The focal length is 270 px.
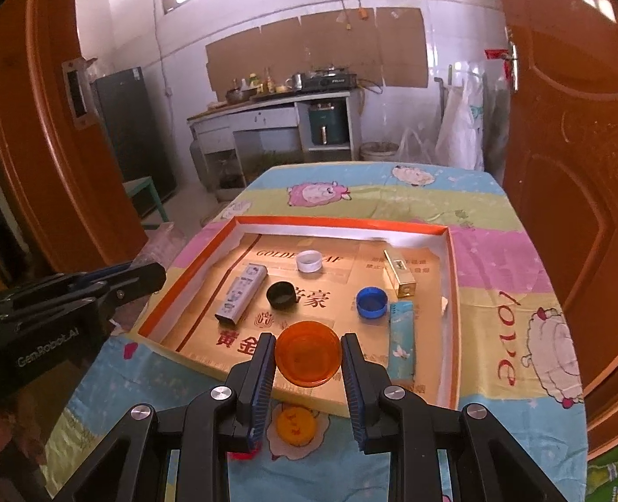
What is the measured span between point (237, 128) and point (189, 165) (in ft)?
3.81

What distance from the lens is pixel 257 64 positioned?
182.5 centimetres

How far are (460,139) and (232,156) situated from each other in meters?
1.57

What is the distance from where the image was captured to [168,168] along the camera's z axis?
2552 millimetres

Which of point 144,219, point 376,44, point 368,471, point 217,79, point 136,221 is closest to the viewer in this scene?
point 368,471

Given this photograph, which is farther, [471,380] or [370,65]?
[370,65]

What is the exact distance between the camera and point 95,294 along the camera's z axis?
10.2 cm

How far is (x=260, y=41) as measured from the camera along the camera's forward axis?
5.559ft

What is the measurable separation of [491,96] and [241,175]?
1.81 m

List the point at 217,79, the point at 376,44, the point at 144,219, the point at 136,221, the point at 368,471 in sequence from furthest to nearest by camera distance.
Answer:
the point at 144,219 > the point at 217,79 > the point at 376,44 > the point at 136,221 > the point at 368,471

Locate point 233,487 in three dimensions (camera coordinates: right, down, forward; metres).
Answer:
(-0.057, 0.173, 0.138)

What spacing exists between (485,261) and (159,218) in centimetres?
240.1

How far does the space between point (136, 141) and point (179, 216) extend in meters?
0.95

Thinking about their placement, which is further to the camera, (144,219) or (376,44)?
(144,219)

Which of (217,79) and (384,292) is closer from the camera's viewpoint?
(384,292)

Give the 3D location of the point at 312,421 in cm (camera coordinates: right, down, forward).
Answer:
(0.2, 12.4, 17.1)

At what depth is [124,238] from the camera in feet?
1.02

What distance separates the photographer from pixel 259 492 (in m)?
0.13

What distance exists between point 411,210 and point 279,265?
0.728 ft

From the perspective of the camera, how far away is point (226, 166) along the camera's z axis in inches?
80.11

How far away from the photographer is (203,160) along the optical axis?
214.8 centimetres

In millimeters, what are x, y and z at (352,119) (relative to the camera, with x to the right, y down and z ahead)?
(267, -827, 1551)

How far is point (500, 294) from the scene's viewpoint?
24.3 centimetres
